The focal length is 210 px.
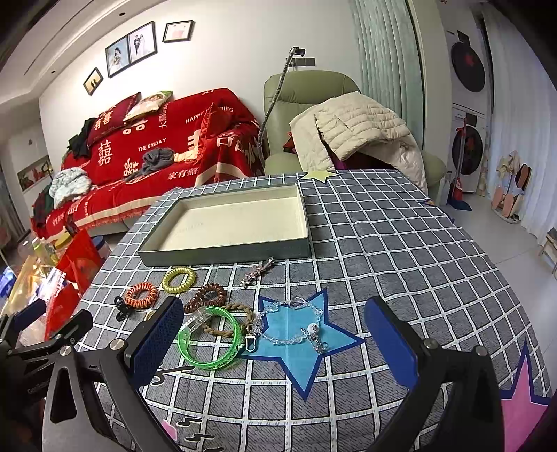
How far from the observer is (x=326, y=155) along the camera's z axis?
0.761 m

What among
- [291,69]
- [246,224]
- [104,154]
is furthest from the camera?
[104,154]

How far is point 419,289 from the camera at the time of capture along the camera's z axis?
0.233 meters

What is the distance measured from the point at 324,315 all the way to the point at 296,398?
0.337 feet

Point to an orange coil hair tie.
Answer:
(141, 295)

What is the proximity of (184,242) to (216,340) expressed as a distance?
22.2 cm

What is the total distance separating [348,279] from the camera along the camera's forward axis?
0.891ft

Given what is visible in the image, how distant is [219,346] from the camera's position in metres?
0.213

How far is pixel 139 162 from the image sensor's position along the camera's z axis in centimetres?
155.3

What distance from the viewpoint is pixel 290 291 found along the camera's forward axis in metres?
0.269

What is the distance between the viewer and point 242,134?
1.199 m

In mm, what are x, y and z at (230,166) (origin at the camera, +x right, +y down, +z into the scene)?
(-218, -371, 1065)

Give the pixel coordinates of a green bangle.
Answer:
[208,336]

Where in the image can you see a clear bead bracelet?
(292, 325)

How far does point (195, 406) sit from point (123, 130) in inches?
88.27

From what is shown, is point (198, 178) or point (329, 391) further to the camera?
point (198, 178)

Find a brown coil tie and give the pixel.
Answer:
(205, 292)

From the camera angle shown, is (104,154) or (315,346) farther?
(104,154)

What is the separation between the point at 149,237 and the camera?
36.6 centimetres

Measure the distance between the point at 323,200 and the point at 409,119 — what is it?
1166 mm

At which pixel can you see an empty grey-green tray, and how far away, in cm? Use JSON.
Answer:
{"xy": [226, 253], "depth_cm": 31.5}

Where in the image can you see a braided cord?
[240, 317]

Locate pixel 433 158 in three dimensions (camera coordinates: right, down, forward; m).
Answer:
(0.836, -0.411, 0.828)
